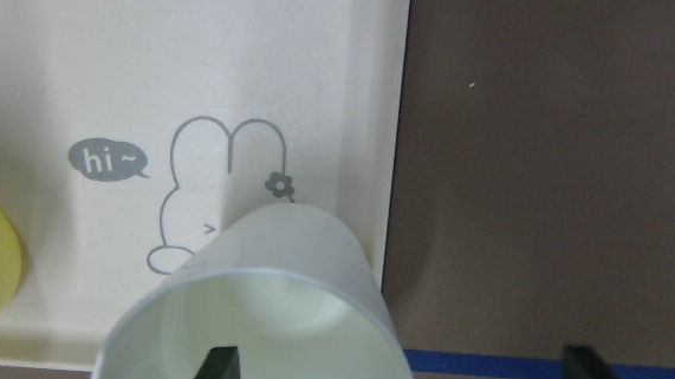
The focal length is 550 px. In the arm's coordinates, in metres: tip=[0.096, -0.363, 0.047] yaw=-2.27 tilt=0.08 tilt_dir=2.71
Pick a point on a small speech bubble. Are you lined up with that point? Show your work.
Small speech bubble: pixel (102, 159)
Spot straight below the gripper: (406, 359)
Gap right in the image ~ -0.106 m
Gap up in the image ~ 0.052 m
Image right, in the arm's axes = (cos(yaw), sin(yaw)) = (cos(-2.27), sin(-2.27)) = (-0.644, -0.765)
Image up, in the arm's axes = (-sin(yaw), cos(yaw)) = (0.765, -0.644)
Move = gap right * image right + gap up * image up = -0.106 * (-0.644, -0.765) + 0.052 * (0.765, -0.644) = (0.108, 0.048) m
Target = tip + move = (0.096, -0.363) + (0.108, 0.048) = (0.204, -0.315) m
Length of the move = sqrt(0.108**2 + 0.048**2) = 0.118 m
Lined up (within 0.02 m)? 0.118 >= 0.02, so no
